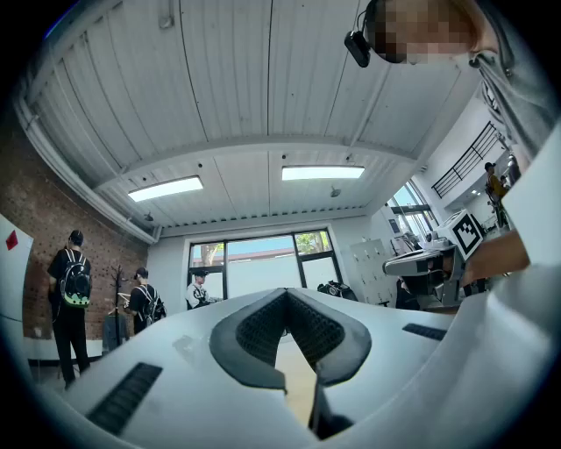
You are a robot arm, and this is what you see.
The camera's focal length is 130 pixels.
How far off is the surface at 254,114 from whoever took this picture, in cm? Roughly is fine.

116 cm

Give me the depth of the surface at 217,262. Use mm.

2888 mm

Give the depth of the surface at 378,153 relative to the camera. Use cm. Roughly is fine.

159 cm

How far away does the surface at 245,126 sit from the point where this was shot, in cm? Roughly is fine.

126 cm

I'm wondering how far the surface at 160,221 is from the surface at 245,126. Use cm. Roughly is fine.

288 cm

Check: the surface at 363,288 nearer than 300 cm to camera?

Yes

